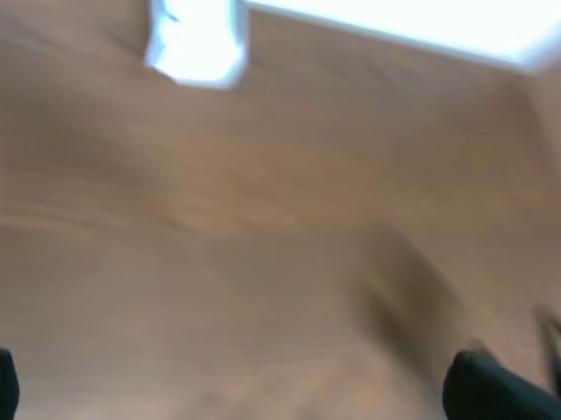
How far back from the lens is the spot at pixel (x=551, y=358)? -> 48.6 cm
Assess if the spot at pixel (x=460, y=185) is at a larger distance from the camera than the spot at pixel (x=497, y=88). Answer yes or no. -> no
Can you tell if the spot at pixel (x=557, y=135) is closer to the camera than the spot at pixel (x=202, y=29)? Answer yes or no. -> no
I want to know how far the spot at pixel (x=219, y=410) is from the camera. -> 45.5 cm
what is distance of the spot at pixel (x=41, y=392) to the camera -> 37.3 cm
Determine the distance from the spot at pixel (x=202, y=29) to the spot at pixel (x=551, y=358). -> 51.3 cm
